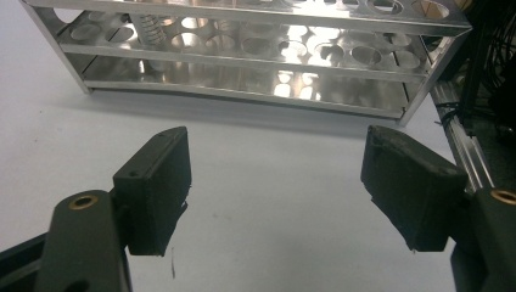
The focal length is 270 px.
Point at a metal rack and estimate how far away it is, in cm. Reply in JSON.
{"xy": [337, 55], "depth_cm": 15.2}
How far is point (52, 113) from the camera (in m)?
0.190
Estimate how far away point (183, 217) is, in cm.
14.5
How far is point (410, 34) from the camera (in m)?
0.147
